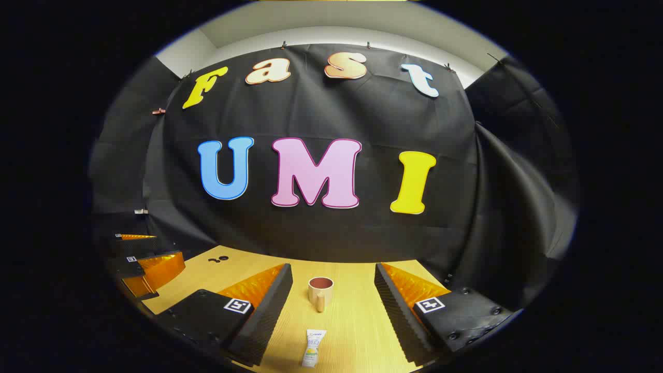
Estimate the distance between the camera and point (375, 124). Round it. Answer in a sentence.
Point (375, 124) lies at roughly 62 cm from the camera.
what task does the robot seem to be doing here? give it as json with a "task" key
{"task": "reaching toward items on a table to pick one up"}
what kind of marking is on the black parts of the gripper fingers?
there are square black and white markers on them, like little printed tags.
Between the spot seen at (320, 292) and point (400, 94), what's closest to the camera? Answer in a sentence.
In the comparison between the spot seen at (320, 292) and point (400, 94), the closer to the camera is the spot seen at (320, 292).
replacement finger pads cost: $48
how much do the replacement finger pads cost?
the replacement finger pads cost $48.
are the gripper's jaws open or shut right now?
wide open
